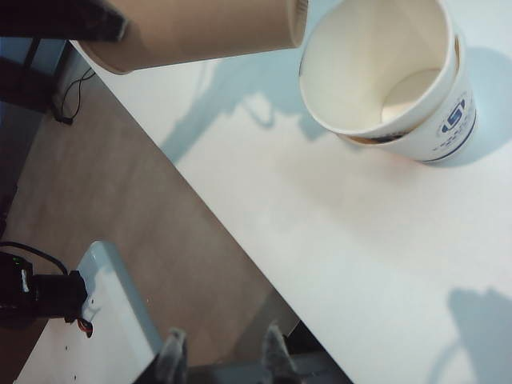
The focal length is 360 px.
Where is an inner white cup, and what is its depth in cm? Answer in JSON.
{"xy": [379, 63], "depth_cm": 20.7}
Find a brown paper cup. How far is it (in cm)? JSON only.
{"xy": [168, 32], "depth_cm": 15.4}
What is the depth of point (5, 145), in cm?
287.3
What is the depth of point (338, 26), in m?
0.183
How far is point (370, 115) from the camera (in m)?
0.225
